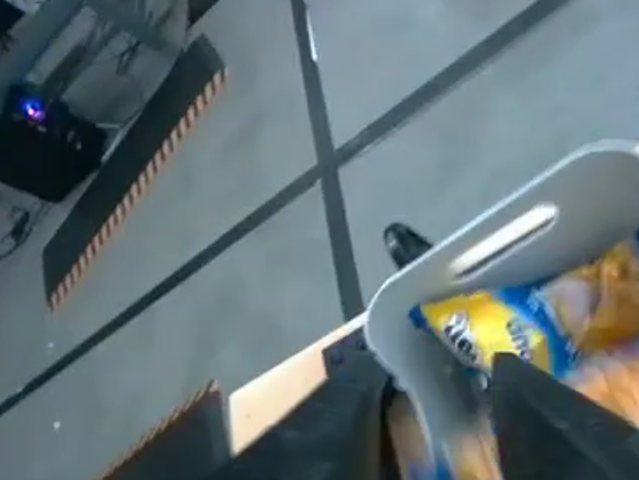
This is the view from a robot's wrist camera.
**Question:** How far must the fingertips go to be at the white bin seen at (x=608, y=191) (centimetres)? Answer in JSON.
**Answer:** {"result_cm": 15.1}

